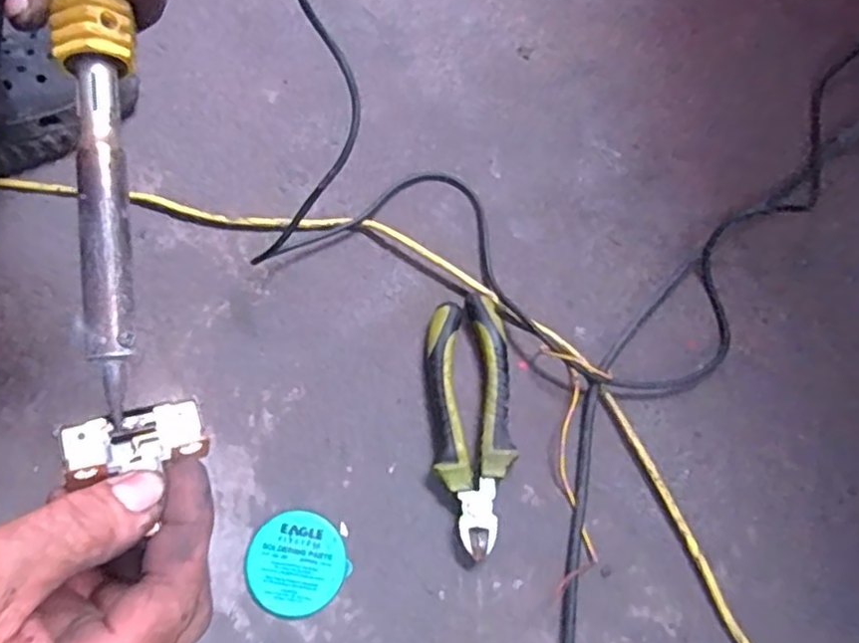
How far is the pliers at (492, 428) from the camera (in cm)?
47.9
